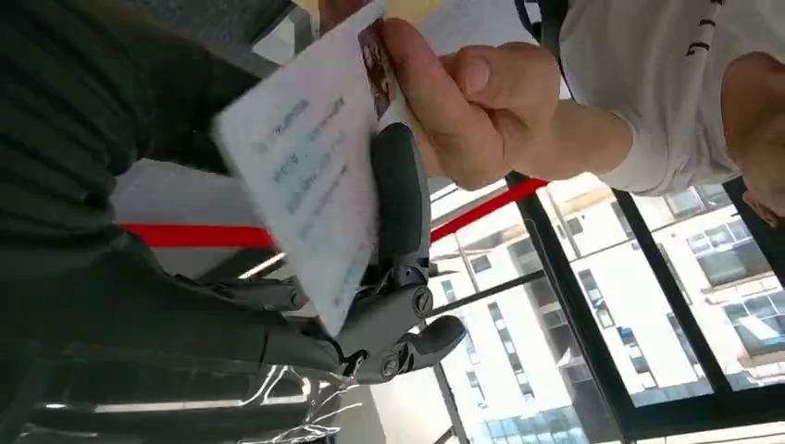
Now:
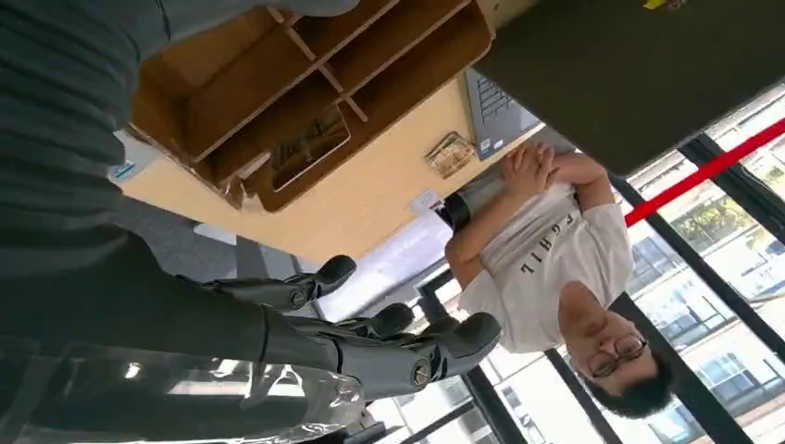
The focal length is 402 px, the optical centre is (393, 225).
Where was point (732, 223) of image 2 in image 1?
out of view
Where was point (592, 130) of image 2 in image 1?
out of view
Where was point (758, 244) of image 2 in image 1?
out of view
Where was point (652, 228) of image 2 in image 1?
out of view
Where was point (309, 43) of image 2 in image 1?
out of view
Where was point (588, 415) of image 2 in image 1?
[670, 305]
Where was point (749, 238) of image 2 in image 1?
out of view
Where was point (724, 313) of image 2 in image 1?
out of view
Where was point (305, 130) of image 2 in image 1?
out of view
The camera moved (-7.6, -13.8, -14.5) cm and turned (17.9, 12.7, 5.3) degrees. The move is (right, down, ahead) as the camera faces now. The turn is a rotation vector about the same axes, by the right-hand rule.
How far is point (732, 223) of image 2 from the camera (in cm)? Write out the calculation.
In image 1: out of view, so can't triangulate
Depth by eye ≈ 288.6 cm
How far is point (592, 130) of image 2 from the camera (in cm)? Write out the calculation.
In image 1: out of view, so can't triangulate
Depth by eye ≈ 31.0 cm
